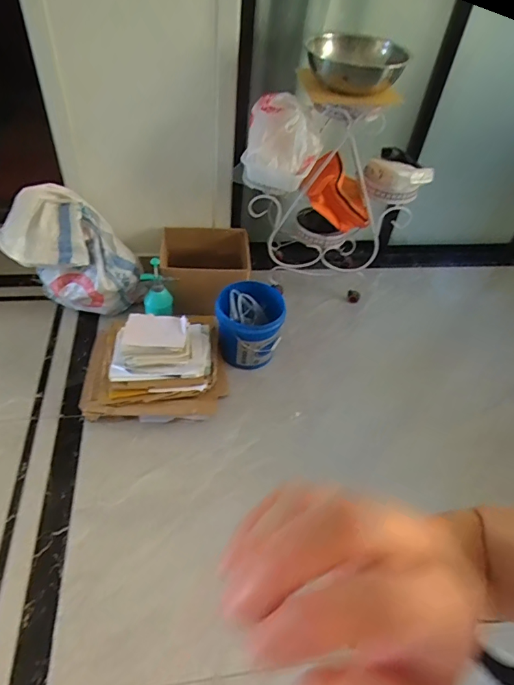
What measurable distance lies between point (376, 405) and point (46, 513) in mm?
1488

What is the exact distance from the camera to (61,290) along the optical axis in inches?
68.28

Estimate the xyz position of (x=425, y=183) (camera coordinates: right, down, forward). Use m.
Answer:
(0.632, -0.599, 1.653)

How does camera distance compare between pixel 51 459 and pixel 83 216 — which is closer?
pixel 51 459

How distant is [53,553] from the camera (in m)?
1.23

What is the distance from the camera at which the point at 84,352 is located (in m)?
1.76

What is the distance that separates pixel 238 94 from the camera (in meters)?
1.68

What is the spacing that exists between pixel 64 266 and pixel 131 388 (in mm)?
551

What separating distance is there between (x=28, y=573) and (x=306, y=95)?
1740 millimetres

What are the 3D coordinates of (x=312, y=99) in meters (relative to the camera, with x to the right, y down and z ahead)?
(0.197, -0.855, 1.548)

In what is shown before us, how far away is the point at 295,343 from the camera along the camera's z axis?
187.8cm

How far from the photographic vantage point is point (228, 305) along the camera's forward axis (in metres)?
1.71

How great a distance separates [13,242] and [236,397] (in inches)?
38.21

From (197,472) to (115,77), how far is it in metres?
1.58

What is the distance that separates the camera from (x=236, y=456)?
1.52 meters

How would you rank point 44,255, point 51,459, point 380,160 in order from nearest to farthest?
point 51,459, point 44,255, point 380,160

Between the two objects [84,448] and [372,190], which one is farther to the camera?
[372,190]

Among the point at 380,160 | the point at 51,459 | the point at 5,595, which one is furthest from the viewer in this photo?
the point at 380,160

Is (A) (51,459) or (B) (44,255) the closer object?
(A) (51,459)

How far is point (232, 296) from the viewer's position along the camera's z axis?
1.71 meters

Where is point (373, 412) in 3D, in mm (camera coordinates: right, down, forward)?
(565, 342, 2140)

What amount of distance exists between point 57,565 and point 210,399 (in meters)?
0.67

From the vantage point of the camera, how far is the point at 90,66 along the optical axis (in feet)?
5.75
